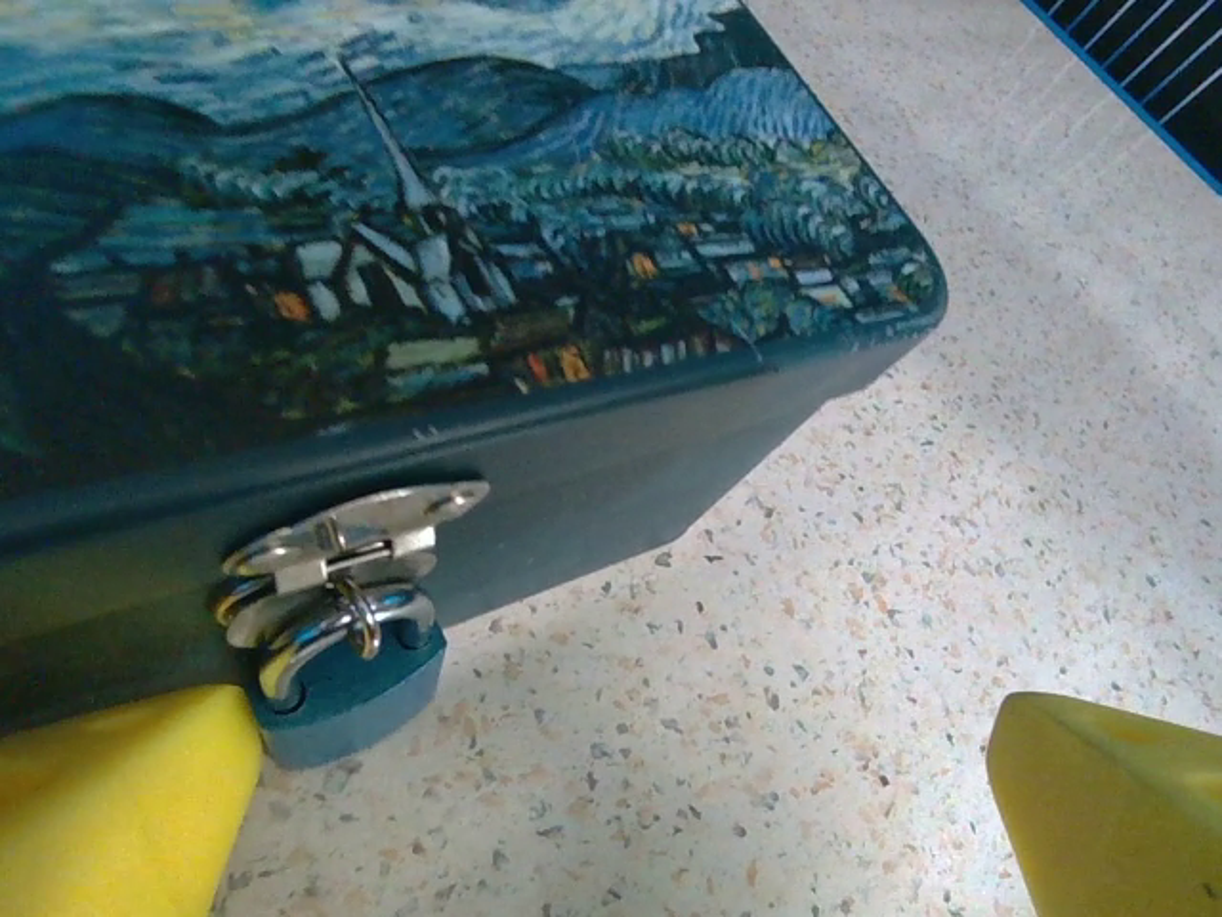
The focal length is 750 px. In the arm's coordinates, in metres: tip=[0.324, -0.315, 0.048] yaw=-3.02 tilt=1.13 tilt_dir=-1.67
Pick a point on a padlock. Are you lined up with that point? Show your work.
Padlock: pixel (344, 667)
Spot straight below the gripper: (532, 783)
Offset right in the picture ~ -0.033 m
Offset up in the picture ~ 0.007 m
Picture right, in the arm's axes = (cos(yaw), sin(yaw)) = (cos(-3.02), sin(-3.02)) = (-0.993, -0.121)
Picture up, in the arm's axes = (-sin(yaw), cos(yaw)) = (0.121, -0.993)
Move = offset right * picture right + offset up * picture up = -0.033 * (-0.993, -0.121) + 0.007 * (0.121, -0.993) = (0.034, -0.003) m
Target = tip + move = (0.324, -0.315) + (0.034, -0.003) = (0.358, -0.318) m
Distance to move = sqrt(0.034**2 + (-0.003)**2) = 0.034 m
Lined up (within 0.02 m)? 0.034 >= 0.02, so no
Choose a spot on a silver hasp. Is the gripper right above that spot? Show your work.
Silver hasp: pixel (356, 535)
Spot straight below the gripper: (532, 783)
Offset right in the picture ~ -0.036 m
Offset up in the picture ~ 0.006 m
Picture right, in the arm's axes = (cos(yaw), sin(yaw)) = (cos(-3.02), sin(-3.02)) = (-0.993, -0.121)
Picture up, in the arm's axes = (-sin(yaw), cos(yaw)) = (0.121, -0.993)
Move = offset right * picture right + offset up * picture up = -0.036 * (-0.993, -0.121) + 0.006 * (0.121, -0.993) = (0.036, -0.002) m
Target = tip + move = (0.324, -0.315) + (0.036, -0.002) = (0.360, -0.317) m
Distance to move = sqrt(0.036**2 + (-0.002)**2) = 0.036 m
Lined up (within 0.02 m)? 0.036 >= 0.02, so no
